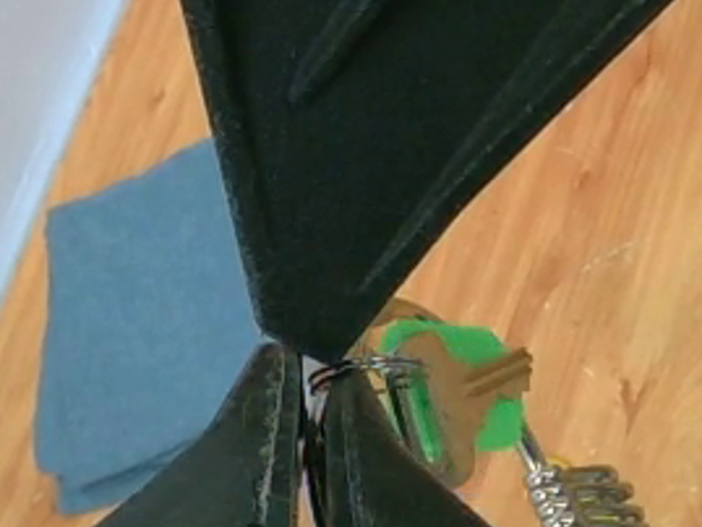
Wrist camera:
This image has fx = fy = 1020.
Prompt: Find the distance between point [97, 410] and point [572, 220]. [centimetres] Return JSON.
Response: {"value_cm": 31.5}

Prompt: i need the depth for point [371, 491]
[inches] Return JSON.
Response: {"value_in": 3.6}

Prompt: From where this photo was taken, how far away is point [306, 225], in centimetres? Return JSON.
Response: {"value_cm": 12.0}

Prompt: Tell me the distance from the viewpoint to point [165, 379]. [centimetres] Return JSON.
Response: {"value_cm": 60.2}

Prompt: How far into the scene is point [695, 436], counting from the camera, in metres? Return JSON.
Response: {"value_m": 0.422}

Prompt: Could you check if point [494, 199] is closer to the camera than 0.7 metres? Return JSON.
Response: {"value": true}

